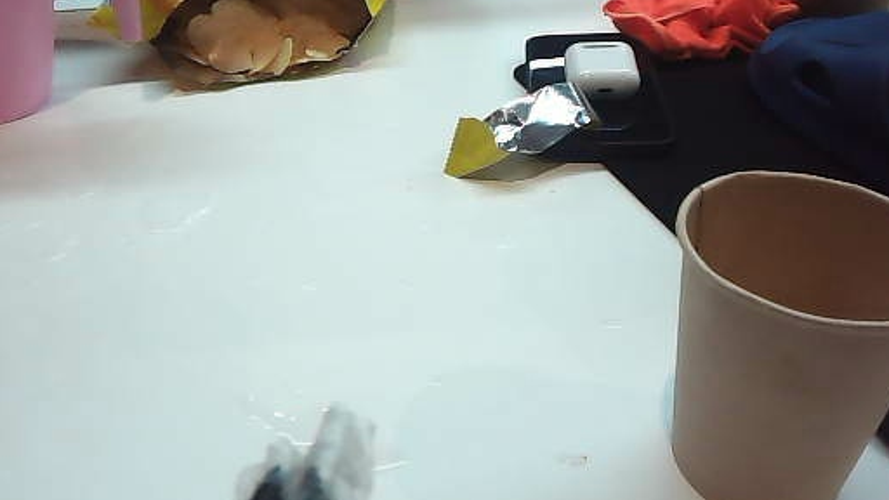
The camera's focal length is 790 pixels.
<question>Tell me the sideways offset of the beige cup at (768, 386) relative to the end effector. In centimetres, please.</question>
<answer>right by 12 cm</answer>
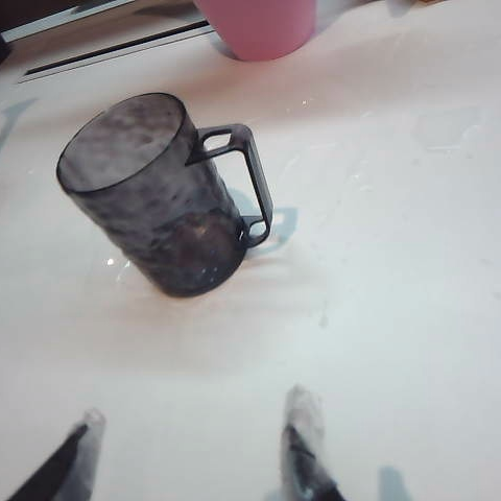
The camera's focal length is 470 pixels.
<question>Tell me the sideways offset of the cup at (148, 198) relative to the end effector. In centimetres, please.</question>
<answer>left by 4 cm</answer>
